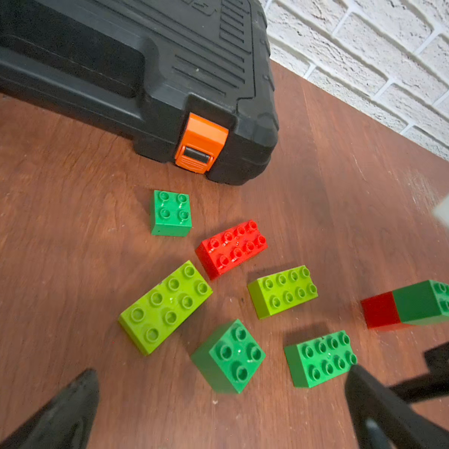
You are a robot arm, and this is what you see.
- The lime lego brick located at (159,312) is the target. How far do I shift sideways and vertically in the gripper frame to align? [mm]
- The in-plane displacement from the gripper axis to the lime lego brick located at (159,312) amounts to 47 mm to the left and 41 mm down.
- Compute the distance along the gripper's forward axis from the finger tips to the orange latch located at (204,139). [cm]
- The orange latch located at (204,139) is 16.9 cm ahead.
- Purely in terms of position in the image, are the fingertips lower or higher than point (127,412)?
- The fingertips are higher in the image.
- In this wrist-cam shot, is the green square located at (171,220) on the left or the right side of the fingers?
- The green square located at (171,220)? left.
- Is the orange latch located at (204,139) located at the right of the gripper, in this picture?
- no
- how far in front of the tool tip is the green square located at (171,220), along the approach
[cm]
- Around 13.3 cm forward.
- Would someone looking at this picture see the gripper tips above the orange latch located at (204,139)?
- No.
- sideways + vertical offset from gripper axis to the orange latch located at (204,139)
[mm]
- The sideways and vertical offset from the gripper's axis to the orange latch located at (204,139) is 18 mm to the left and 56 mm up.
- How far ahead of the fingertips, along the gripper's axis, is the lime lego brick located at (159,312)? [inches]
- Roughly 2.9 in ahead of the tips.
